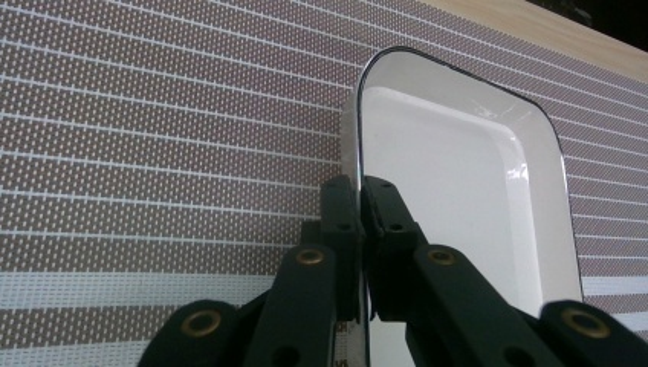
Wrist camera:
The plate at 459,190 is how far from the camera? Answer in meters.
0.187
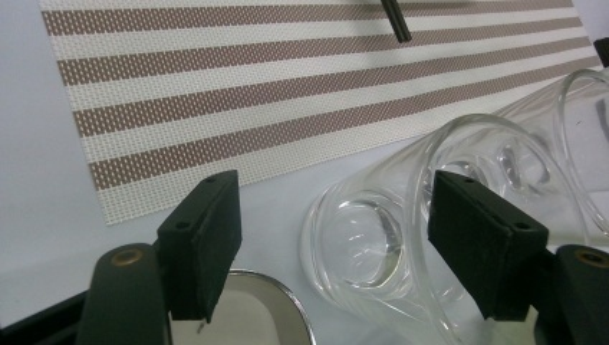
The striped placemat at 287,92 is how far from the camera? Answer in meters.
0.166
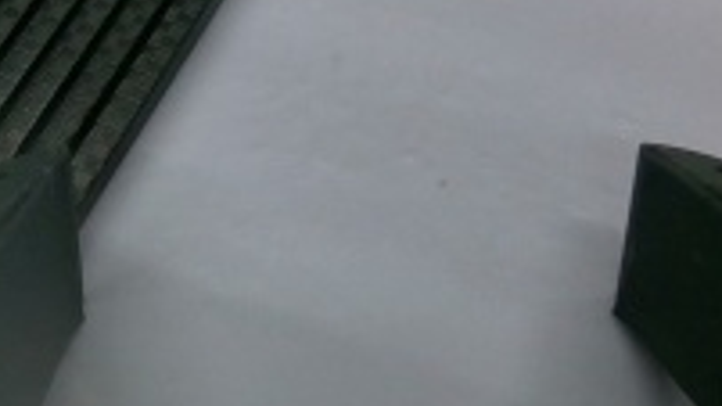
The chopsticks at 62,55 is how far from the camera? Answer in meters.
0.113
